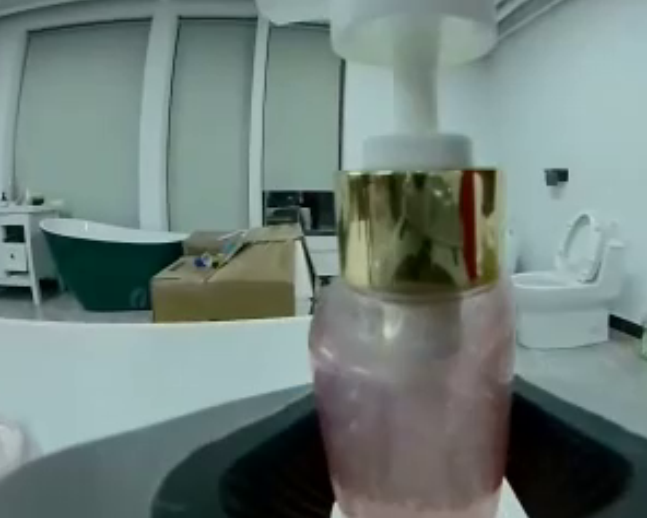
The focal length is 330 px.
Prompt: Check whether the distance from the camera to the point at 584,379 is below 3 m.
a. Yes
b. No
Response: a

Prompt: Check whether the distance from the camera to the point at 156,156 is below 6 m.
a. No
b. Yes
Response: b

Prompt: Check whether the distance from the camera to the point at 613,88 is below 0.7 m.
a. No
b. Yes
Response: a

Prompt: Check whether the distance from the camera to the point at 293,84 is below 5 m.
a. No
b. Yes
Response: b

Prompt: Check whether the distance from the camera to the point at 567,307 is below 0.8 m.
a. Yes
b. No
Response: b

Prompt: Check whether the distance from the camera to the point at 186,315 is below 3 m.
a. Yes
b. No
Response: a

